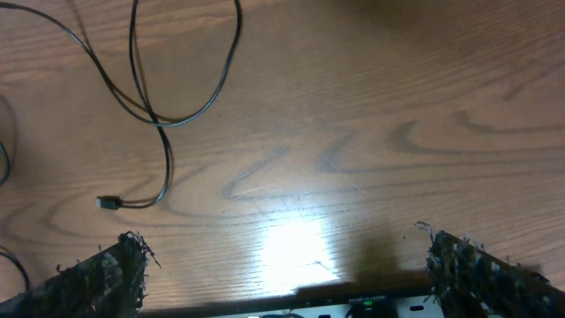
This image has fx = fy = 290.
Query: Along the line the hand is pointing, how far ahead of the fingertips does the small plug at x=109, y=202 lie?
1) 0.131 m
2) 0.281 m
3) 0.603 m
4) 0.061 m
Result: 2)
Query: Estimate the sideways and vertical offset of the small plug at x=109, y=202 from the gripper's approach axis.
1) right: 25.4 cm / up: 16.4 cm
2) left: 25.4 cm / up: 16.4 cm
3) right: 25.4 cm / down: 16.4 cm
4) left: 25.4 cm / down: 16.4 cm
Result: 4)
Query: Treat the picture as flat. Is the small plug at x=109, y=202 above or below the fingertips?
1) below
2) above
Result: 2)
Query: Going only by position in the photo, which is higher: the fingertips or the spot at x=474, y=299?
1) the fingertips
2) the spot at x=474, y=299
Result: 1)
